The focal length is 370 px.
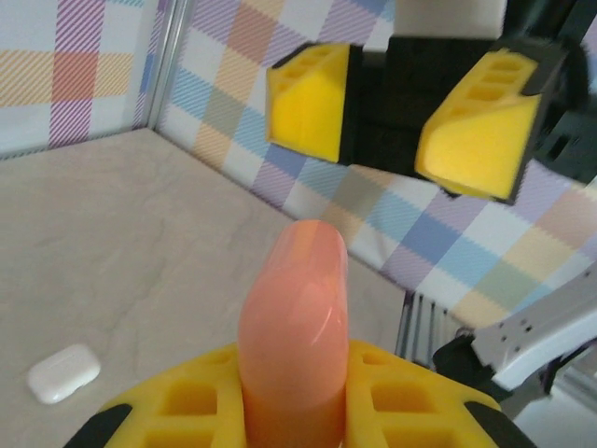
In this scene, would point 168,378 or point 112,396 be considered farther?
point 112,396

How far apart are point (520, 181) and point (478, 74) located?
40 millimetres

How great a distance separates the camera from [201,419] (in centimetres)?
5.7

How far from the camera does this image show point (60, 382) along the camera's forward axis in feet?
1.15

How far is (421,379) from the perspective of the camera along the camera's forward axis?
0.07 meters

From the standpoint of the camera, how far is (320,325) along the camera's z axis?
0.06 meters

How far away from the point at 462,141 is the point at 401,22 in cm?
10.3

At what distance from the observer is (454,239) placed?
74.1 centimetres

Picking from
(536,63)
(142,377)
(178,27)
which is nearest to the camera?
(536,63)

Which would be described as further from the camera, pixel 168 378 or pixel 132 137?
pixel 132 137

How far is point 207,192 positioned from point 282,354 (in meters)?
0.73

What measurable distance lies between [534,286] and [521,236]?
112 millimetres

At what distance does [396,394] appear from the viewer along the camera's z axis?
68 mm

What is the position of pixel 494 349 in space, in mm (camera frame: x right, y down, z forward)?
(243, 149, 436)

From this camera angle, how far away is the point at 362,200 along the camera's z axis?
0.78 meters

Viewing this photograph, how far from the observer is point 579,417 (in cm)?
65.9

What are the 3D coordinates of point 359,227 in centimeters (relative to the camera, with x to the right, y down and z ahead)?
(14.5, 0.4, 80.3)

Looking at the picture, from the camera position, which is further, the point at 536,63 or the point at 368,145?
the point at 368,145

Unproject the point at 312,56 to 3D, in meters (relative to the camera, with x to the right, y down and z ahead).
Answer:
(0.009, -0.077, 0.167)

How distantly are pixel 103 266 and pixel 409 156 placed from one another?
46.1cm

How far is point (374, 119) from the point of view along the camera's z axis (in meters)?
0.20

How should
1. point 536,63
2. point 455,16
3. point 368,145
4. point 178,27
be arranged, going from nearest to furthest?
point 536,63 < point 455,16 < point 368,145 < point 178,27

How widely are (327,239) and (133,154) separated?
2.509ft
